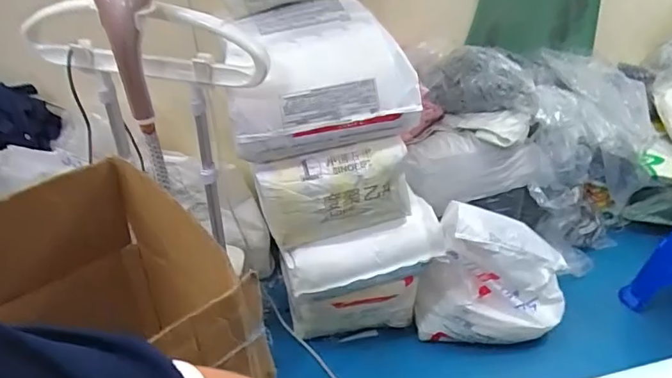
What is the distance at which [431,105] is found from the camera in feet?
4.242

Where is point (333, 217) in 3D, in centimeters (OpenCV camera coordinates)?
(-0.5, 6.0, 106.0)

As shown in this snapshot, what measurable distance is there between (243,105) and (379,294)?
0.602 meters

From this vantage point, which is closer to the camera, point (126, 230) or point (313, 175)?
point (126, 230)

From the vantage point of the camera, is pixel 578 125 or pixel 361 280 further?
pixel 578 125

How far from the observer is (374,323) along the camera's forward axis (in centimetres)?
131.2

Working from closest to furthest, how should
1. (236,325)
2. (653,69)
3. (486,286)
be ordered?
(236,325) < (486,286) < (653,69)

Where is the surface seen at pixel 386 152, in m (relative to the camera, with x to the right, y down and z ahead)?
(0.105, -0.076, 1.061)

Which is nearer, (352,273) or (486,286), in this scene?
(352,273)

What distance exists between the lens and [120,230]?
0.865 m

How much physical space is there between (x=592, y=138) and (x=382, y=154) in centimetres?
71.3

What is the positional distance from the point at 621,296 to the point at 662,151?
49.4cm

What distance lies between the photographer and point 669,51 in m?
1.608

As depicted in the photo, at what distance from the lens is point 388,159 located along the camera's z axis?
1066 mm

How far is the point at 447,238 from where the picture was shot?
1.162 meters

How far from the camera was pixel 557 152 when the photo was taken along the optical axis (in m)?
1.361

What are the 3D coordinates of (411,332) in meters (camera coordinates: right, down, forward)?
(0.201, 0.383, 1.359)

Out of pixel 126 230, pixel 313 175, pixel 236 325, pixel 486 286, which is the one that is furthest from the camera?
pixel 486 286

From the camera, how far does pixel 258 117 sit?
35.95 inches

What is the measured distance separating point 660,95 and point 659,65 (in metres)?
0.105

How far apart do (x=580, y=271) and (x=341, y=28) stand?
1.058 meters

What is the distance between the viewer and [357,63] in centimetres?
100.0

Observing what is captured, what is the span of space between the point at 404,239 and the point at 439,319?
0.854 ft
